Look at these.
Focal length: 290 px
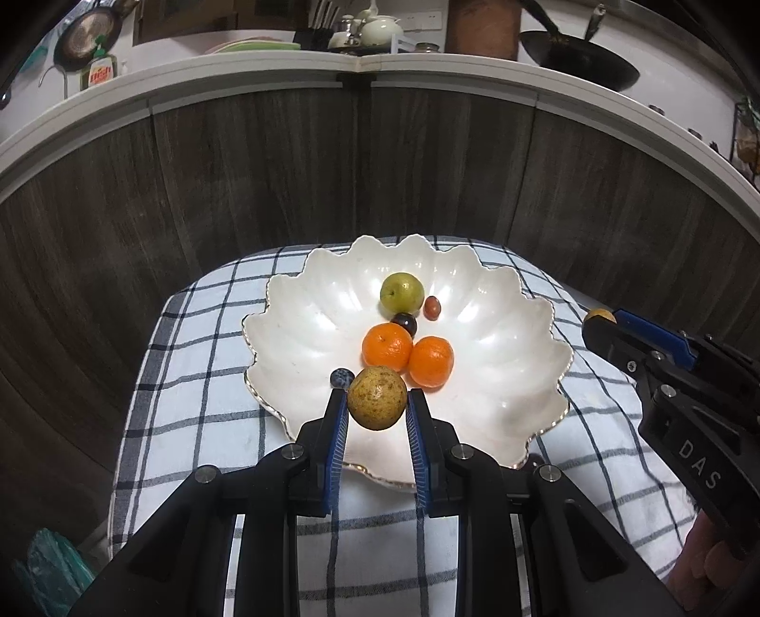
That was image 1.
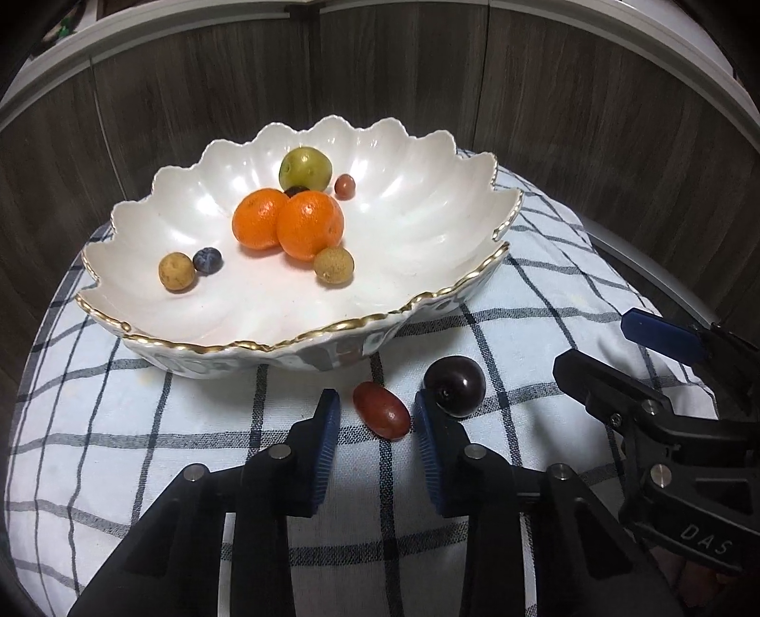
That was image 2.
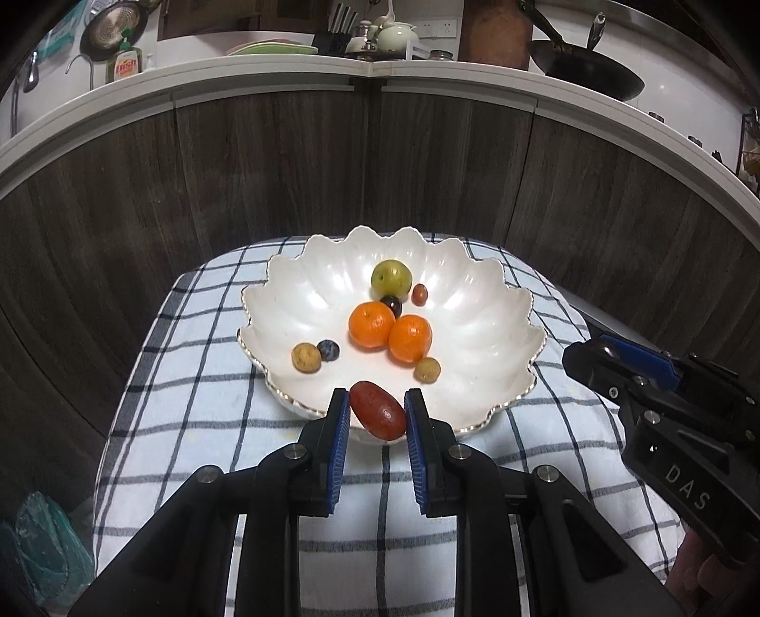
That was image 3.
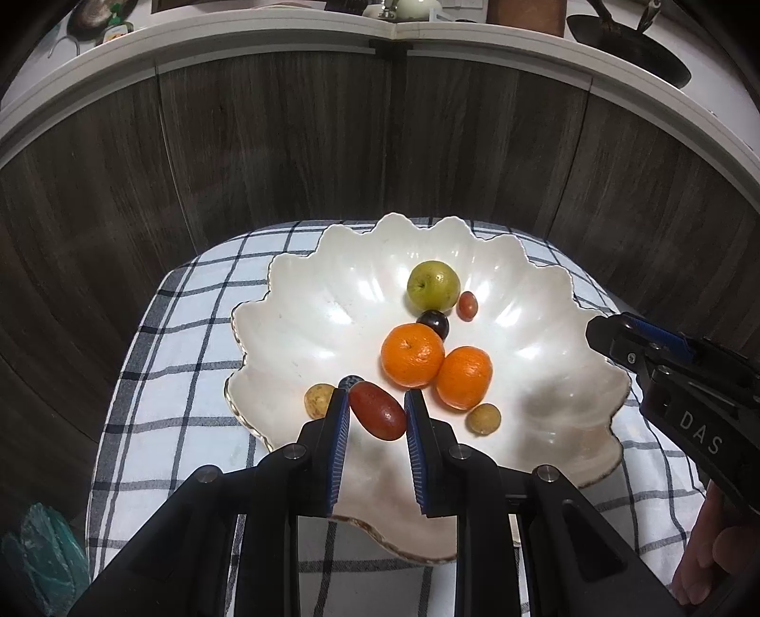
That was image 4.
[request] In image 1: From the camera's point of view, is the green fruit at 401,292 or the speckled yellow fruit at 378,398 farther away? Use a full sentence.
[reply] Between the speckled yellow fruit at 378,398 and the green fruit at 401,292, the more distant from the lens is the green fruit.
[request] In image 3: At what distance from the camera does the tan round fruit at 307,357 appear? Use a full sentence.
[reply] The range from the camera to the tan round fruit at 307,357 is 25.3 cm.
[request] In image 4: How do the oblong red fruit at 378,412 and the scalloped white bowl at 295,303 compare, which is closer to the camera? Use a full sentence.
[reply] Of the scalloped white bowl at 295,303 and the oblong red fruit at 378,412, the one nearer the lens is the oblong red fruit.
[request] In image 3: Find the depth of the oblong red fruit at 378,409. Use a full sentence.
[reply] The estimated depth of the oblong red fruit at 378,409 from the camera is 11.0 cm.
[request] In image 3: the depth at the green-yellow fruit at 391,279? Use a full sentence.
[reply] The green-yellow fruit at 391,279 appears at a camera distance of 32.3 cm.
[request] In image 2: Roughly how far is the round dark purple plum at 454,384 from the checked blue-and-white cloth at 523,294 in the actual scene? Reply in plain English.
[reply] Straight-line distance, the round dark purple plum at 454,384 to the checked blue-and-white cloth at 523,294: 10.0 cm.
